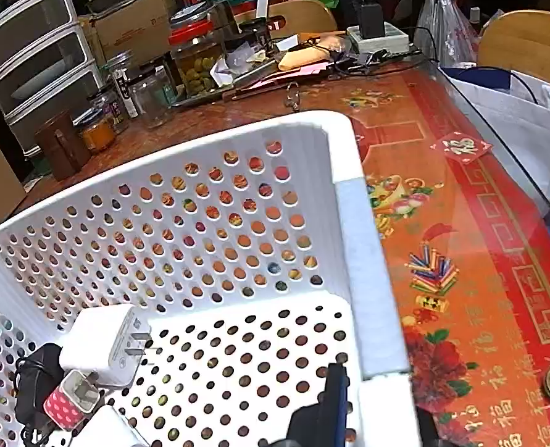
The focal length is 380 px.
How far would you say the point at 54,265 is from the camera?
25.0 centimetres

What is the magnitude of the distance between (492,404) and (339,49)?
0.62 metres

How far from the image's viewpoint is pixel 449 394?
0.17 m

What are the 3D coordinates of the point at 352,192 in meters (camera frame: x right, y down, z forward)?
(0.025, -0.010, 0.121)

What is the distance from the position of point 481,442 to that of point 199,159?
8.12 inches

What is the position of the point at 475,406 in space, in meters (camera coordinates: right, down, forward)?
(0.101, 0.094, 0.159)

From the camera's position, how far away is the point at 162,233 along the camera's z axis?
8.85 inches

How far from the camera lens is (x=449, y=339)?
0.637 ft

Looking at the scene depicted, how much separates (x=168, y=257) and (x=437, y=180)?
23.0 cm

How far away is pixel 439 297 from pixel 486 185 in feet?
0.43

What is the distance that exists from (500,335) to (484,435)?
0.208 ft

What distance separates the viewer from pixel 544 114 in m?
0.38

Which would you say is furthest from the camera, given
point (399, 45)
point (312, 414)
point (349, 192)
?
point (399, 45)

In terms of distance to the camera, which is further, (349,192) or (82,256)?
(82,256)

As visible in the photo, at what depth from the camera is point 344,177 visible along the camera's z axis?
129 millimetres

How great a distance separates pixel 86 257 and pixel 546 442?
0.30 m

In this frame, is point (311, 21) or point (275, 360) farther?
point (311, 21)

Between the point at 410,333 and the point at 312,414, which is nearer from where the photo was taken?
the point at 312,414

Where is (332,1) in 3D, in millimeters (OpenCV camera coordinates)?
(136, -683, 1008)

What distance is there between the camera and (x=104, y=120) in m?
0.67

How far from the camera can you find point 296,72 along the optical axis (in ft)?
1.96

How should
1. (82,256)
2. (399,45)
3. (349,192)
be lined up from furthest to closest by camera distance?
(399,45) → (82,256) → (349,192)

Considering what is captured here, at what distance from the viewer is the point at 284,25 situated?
97.7 cm
